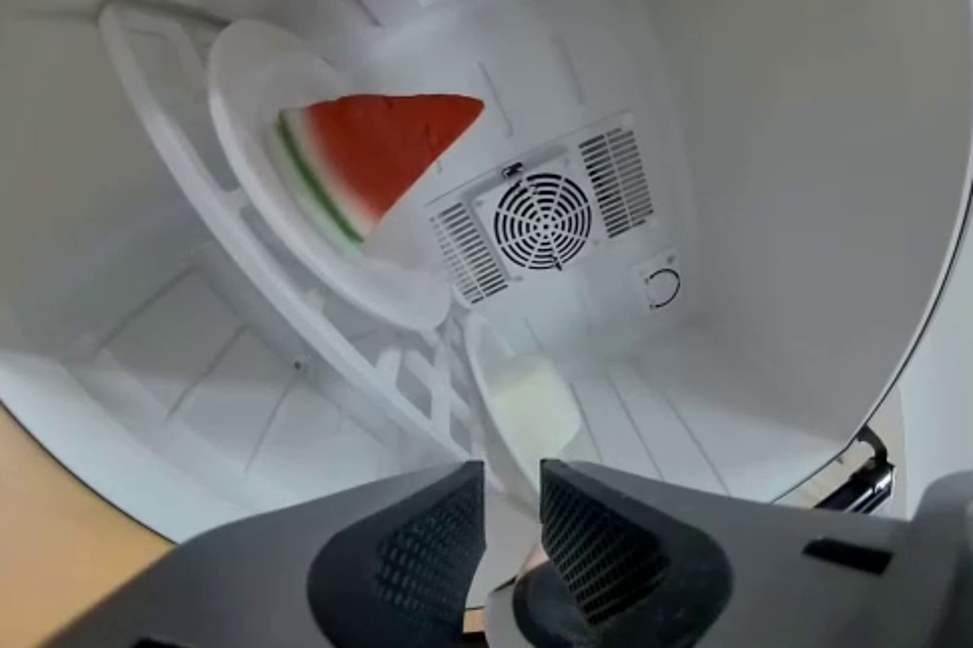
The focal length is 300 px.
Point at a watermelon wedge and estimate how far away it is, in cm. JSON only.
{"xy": [356, 153], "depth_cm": 9.1}
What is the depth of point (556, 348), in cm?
31.9
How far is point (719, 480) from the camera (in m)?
0.191
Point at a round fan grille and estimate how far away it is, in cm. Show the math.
Pixel: (544, 213)
Edge pixels: (542, 173), (542, 269)
Span in the image = 269 - 173 = 96 px
Real span ≈ 7.9 cm
Depth = focal length × real span / span in the image = 300 × 7.9 / 96 = 24.7 cm
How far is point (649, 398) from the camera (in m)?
0.271
